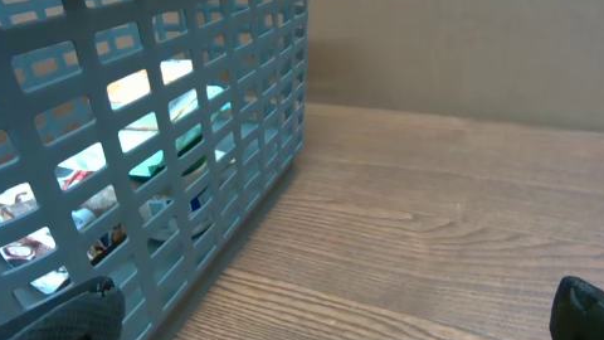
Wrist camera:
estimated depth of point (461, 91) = 574 millimetres.
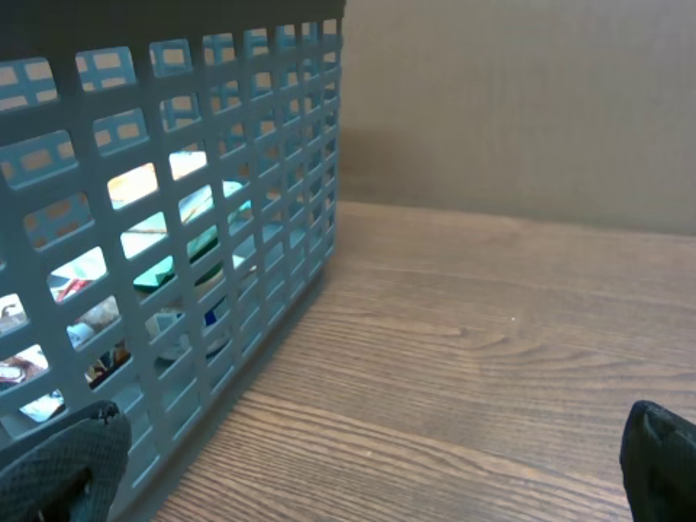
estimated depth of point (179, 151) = 241 millimetres.
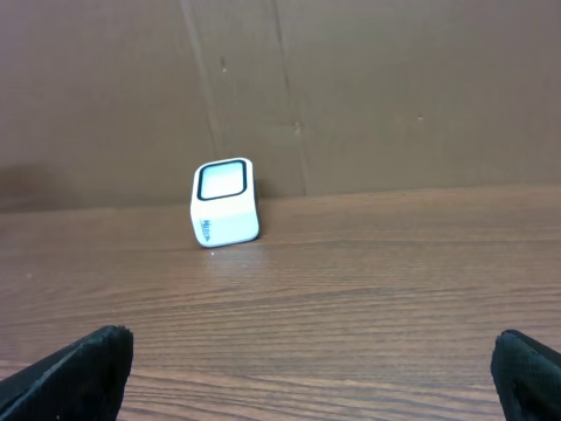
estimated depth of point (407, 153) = 606 millimetres.
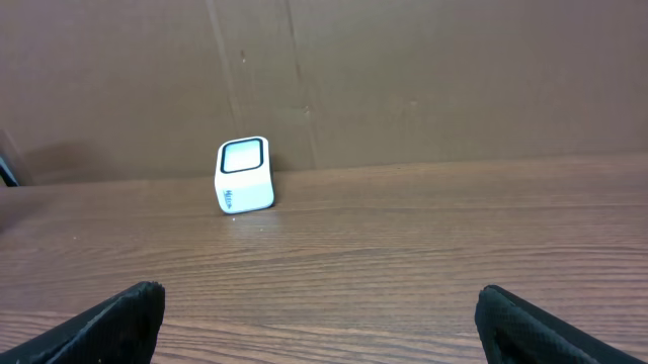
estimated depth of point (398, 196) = 531 millimetres.
